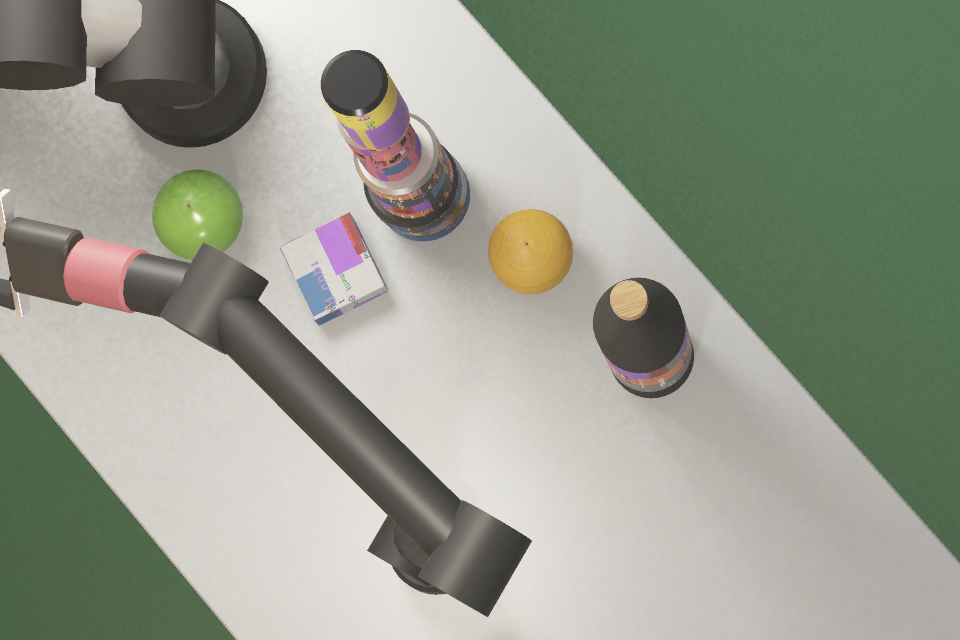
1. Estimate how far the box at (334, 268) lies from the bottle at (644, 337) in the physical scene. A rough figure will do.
approx. 0.4 m
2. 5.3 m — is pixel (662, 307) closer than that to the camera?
yep
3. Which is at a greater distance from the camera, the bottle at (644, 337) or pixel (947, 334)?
pixel (947, 334)
